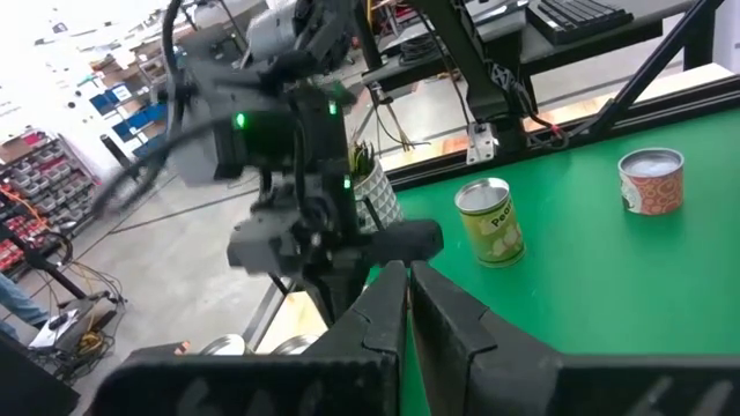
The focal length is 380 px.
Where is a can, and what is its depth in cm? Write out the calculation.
Pixel: (483, 202)
Edge pixels: (478, 181), (501, 265)
Span in the image = √((501 − 478)² + (265 − 181)²) = 87 px
True span ≈ 11.8 cm
Depth = focal length × true span / span in the image = 380 × 11.8 / 87 = 51.5 cm
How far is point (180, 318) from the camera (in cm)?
250.1
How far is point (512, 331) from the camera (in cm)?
6.5
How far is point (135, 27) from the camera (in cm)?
509.0
